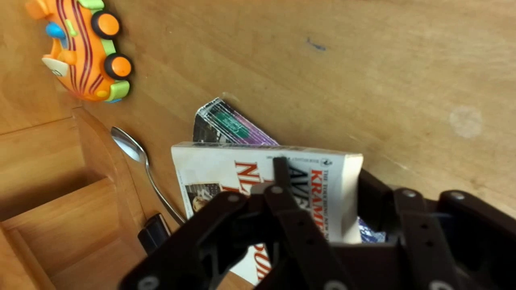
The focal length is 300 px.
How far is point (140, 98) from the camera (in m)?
0.354
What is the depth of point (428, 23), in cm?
14.6
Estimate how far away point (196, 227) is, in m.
0.101
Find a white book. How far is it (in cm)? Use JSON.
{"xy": [219, 167], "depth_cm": 19.5}
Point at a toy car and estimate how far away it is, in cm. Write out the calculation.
Location: (92, 69)
Opposite edges: (43, 60), (113, 38)
Span in the image = sqrt((113 - 43)^2 + (60 - 38)^2) = 73 px
Physical span: about 7.4 cm
Depth = focal length * physical span / span in the image = 300 * 7.4 / 73 = 30.4 cm
